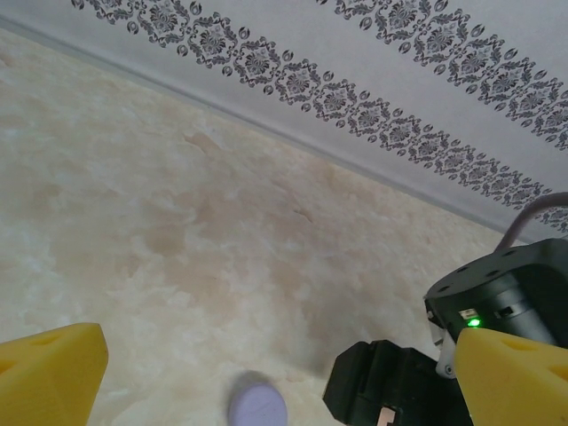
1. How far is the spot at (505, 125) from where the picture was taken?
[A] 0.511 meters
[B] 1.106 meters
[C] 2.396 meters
A
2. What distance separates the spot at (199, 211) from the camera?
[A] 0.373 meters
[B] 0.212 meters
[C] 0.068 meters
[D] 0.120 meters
A
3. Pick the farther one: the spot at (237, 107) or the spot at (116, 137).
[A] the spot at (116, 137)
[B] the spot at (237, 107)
B
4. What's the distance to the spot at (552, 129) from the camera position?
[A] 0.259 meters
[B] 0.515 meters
B
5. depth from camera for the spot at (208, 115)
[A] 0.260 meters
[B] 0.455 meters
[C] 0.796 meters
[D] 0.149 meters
B
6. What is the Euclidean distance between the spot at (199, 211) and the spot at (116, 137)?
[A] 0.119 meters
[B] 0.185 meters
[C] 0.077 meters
A
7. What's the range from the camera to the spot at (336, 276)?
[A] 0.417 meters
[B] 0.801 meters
A
